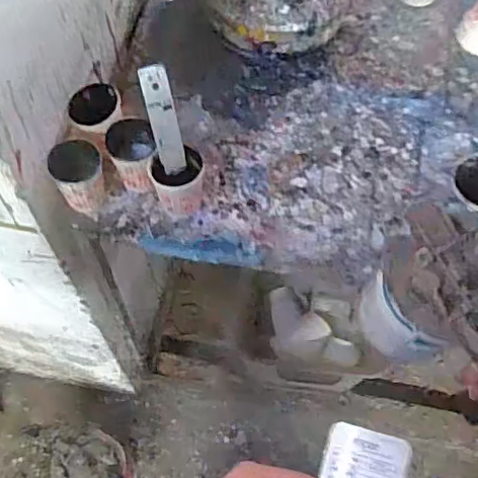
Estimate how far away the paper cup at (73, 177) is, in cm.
73.9
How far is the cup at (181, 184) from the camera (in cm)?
73.3
